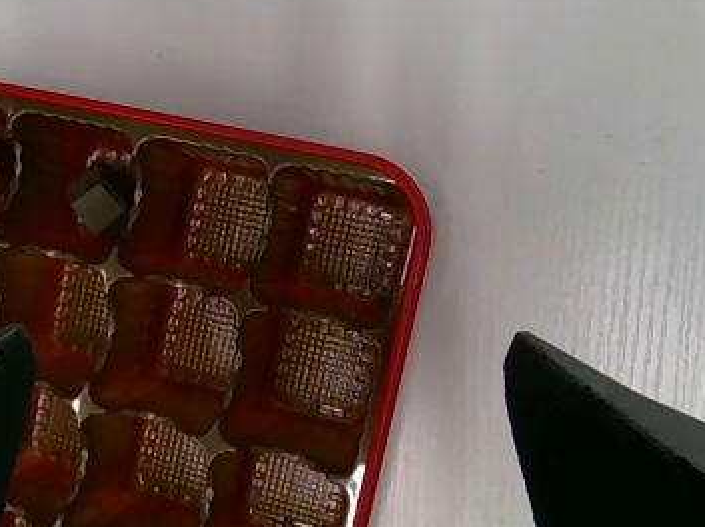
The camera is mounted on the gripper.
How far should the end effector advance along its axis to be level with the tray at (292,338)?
6.7 centimeters
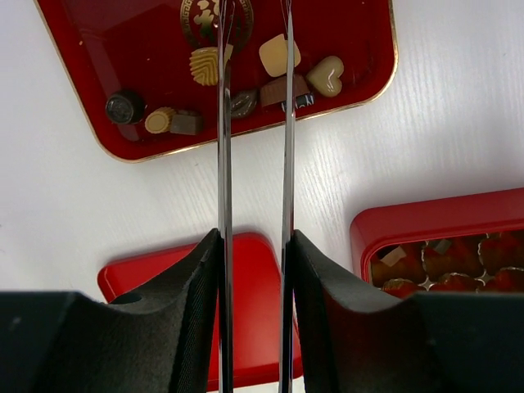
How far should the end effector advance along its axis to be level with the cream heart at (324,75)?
13.8 centimeters
